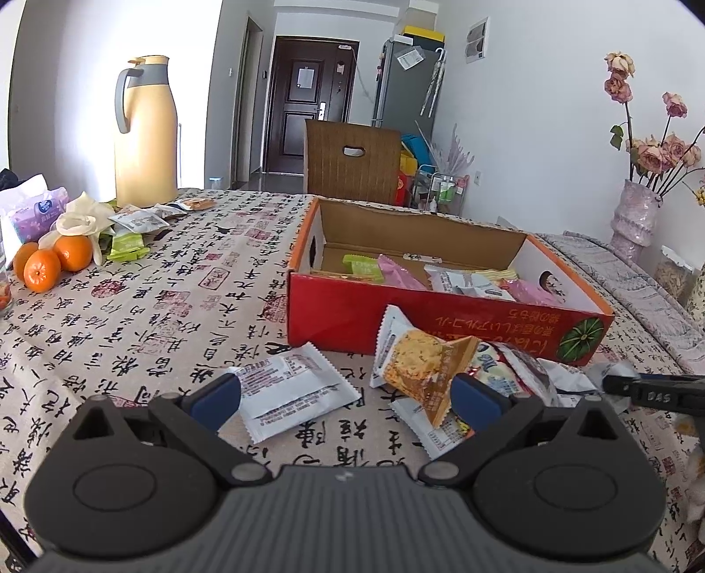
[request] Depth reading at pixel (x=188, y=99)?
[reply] I'd estimate 2.09 metres.
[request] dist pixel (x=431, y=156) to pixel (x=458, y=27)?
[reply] That's roughly 1.26 metres.
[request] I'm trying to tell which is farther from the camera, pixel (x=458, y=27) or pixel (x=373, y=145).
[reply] The farther one is pixel (x=458, y=27).
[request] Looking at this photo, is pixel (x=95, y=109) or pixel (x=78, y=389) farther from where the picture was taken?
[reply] Pixel (x=95, y=109), by depth.
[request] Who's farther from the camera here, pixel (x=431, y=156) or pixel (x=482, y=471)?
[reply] Pixel (x=431, y=156) is the more distant one.
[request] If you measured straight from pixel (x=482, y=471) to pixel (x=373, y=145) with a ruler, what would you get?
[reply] Just about 1.28 metres.
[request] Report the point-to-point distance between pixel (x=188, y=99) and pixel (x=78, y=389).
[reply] Somewhere around 2.75 metres.
